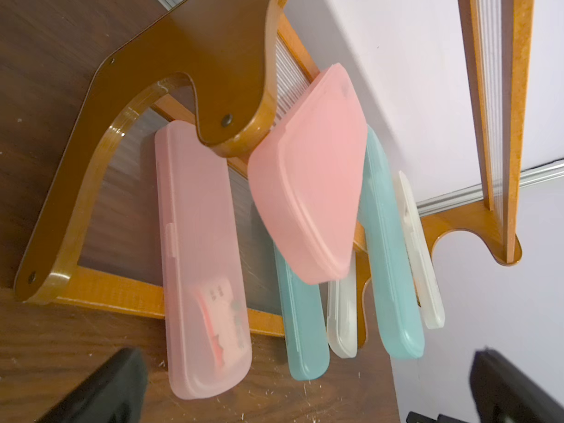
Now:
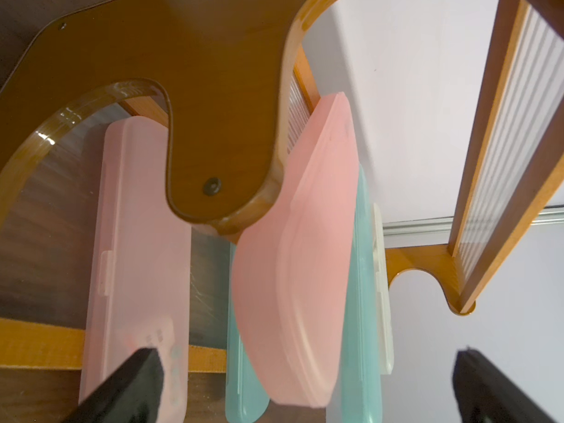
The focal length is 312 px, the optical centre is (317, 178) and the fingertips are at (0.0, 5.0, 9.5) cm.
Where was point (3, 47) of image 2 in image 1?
[75, 85]
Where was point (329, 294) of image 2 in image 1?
[335, 201]
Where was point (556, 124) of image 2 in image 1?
[505, 24]
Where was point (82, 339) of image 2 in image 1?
[162, 293]
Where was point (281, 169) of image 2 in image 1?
[271, 97]
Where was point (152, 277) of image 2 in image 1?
[207, 244]
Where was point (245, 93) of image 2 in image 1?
[241, 56]
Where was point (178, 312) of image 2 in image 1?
[232, 274]
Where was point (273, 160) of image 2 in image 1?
[264, 93]
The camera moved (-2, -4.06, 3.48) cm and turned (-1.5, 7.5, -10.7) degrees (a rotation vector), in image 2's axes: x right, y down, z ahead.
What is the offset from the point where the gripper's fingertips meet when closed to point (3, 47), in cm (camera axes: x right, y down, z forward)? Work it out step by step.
In image 1: (75, 85)
Lens distortion: small
Without the rotation = (75, 85) rotated by (1.5, -7.5, 10.7) degrees = (25, 11)
Shift in y = 11 - 47 = -36 px
Pixels from centre = 11 - 178 = -167 px
Depth = (focal length * move down - pixels from centre * move ahead) / shift = (312 * (-4.06) - (-167) * 3.48) / (-36) = (-1266.72 - (-581.16)) / (-36) = -685.56 / (-36) = 19.0 cm
Right of the camera ≈ -19.2 cm
Down from the camera ≈ -7.6 cm
From the fingertips = (right, down, depth) - fingertips = (-19.2, -7.6, 19.0) - (0.0, 5.0, 9.5) = (-19.2, -12.6, 9.5) cm
If I closed now, would that point be between the fingertips? no
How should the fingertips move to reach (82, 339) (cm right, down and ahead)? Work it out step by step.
In image 1: (162, 293)
Lens distortion: small
Without the rotation = (162, 293) rotated by (1.5, -7.5, 10.7) degrees = (89, 256)
Shift in y = 256 - 339 = -83 px
Pixels from centre = 256 - 178 = 78 px
Depth = (focal length * move down - pixels from centre * move ahead) / shift = (312 * (-4.06) - 78 * 3.48) / (-83) = (-1266.72 - 271.44) / (-83) = -1538.16 / (-83) = 18.5 cm
Right of the camera ≈ -13.9 cm
Down from the camera ≈ 8.9 cm
From the fingertips = (right, down, depth) - fingertips = (-13.9, 8.9, 18.5) - (0.0, 5.0, 9.5) = (-13.9, 3.9, 9.0) cm
If I closed now, would that point be between the fingertips? no
